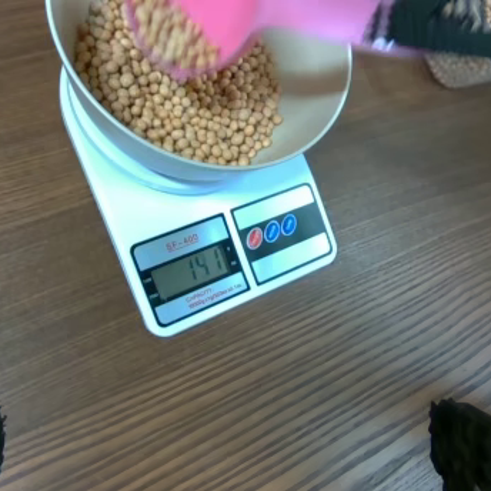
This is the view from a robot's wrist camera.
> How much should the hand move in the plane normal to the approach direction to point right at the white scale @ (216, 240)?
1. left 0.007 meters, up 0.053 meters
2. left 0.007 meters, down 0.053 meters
2
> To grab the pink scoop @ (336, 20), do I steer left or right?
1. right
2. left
1
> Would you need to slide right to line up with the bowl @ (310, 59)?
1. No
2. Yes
2
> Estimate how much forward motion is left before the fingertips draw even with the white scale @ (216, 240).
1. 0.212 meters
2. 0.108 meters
1
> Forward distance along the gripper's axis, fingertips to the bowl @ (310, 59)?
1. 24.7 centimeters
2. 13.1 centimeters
1
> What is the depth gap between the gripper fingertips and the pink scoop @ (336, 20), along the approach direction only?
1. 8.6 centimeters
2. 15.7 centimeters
2
